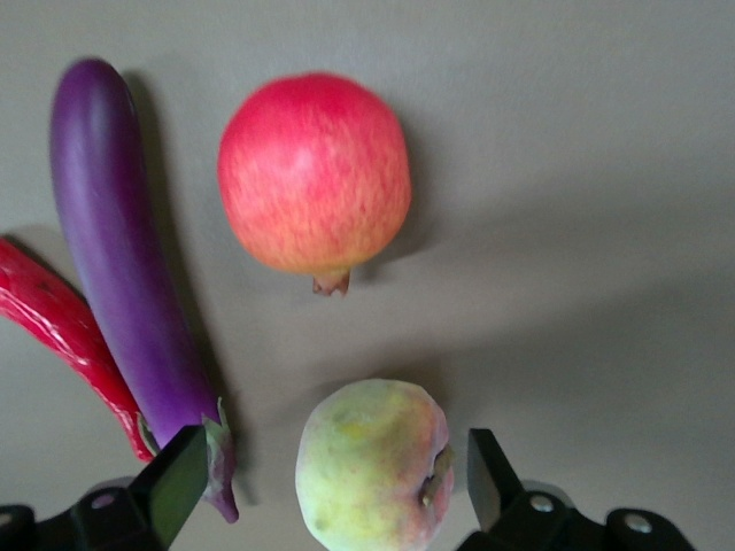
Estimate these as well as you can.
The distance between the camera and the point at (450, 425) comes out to 9.4 inches.
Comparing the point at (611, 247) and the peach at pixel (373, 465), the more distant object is the point at (611, 247).
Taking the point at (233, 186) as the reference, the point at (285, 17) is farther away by 1.9 inches.
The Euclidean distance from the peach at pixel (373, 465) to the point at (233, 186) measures 4.7 inches.
